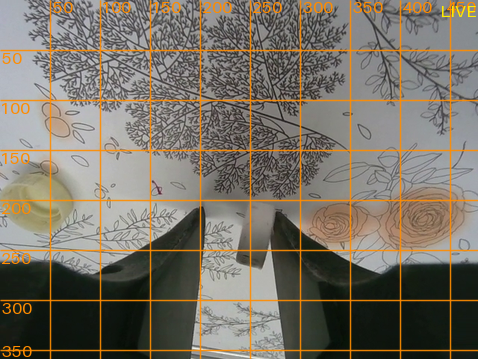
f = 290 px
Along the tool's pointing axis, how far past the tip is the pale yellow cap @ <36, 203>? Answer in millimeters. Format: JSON {"answer_mm": 8}
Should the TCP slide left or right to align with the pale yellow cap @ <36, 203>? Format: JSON {"answer": "left"}
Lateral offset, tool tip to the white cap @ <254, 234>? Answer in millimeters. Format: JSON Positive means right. {"right_mm": 8}
